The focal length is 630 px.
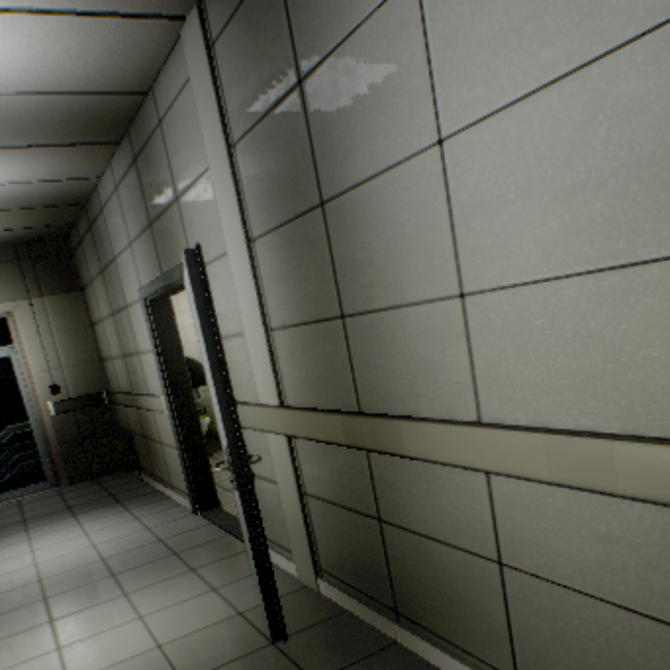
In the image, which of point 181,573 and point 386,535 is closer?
point 386,535

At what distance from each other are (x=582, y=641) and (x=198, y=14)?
11.3ft

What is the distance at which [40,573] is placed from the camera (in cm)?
499

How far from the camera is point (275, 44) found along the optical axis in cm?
299

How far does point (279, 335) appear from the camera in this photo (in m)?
3.52

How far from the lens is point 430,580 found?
2615mm

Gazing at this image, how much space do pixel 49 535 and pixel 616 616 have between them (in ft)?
19.3

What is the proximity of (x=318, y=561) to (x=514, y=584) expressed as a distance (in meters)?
1.74

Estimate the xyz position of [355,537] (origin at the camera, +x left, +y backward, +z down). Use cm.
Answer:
(-11, -316, 107)

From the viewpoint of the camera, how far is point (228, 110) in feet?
11.6

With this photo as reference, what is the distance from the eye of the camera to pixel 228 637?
3268 mm

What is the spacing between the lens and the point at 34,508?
7548 millimetres

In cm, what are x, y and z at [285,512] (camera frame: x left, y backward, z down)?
(32, -387, 114)

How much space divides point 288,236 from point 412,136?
1060mm

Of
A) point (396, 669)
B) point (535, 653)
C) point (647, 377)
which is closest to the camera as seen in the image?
point (647, 377)

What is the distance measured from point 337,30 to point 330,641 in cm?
272

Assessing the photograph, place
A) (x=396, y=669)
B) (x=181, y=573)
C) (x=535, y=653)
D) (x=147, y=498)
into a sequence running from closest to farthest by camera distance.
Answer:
(x=535, y=653) < (x=396, y=669) < (x=181, y=573) < (x=147, y=498)

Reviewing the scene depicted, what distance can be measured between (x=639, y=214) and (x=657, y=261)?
12cm

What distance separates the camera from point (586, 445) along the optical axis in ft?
5.71

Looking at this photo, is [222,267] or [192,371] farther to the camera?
[192,371]

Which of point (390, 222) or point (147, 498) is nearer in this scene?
point (390, 222)

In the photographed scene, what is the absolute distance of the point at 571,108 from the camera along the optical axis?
5.65 feet

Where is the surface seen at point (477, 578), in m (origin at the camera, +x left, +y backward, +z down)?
(-0.56, -2.33, 0.96)
